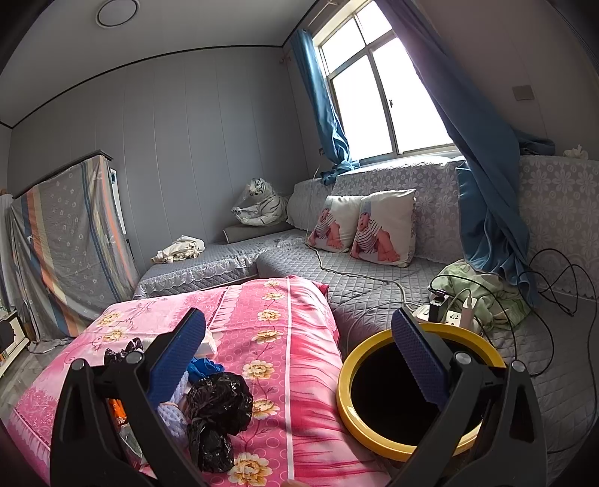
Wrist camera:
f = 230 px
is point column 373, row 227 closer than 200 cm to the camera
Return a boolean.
true

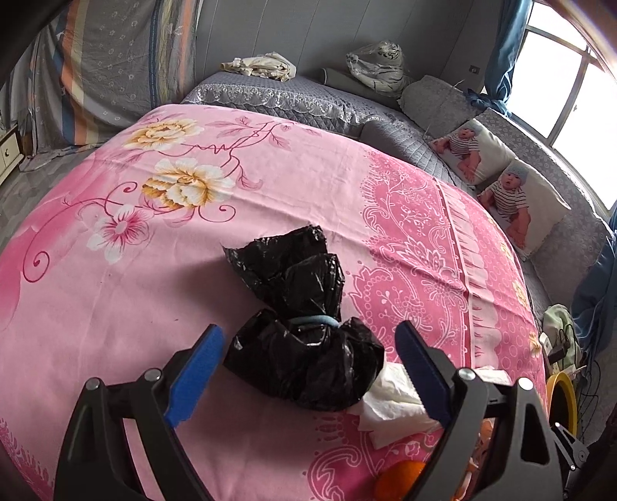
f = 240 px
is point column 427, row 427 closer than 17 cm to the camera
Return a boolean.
true

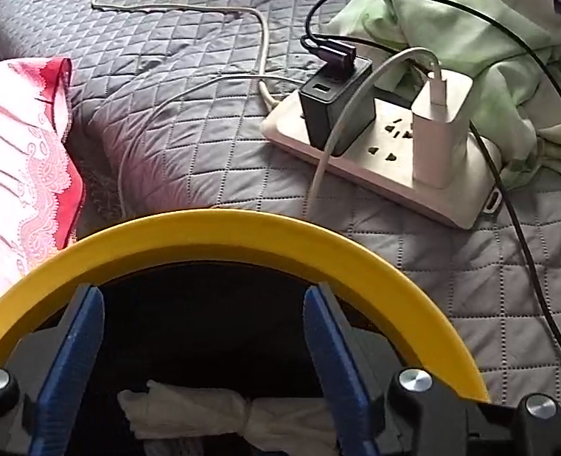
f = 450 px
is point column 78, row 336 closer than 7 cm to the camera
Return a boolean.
false

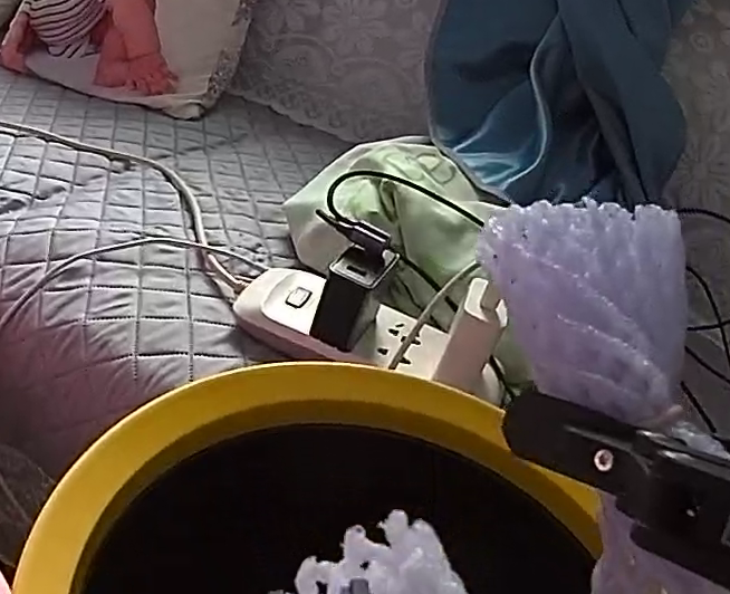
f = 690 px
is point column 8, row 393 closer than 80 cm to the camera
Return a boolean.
true

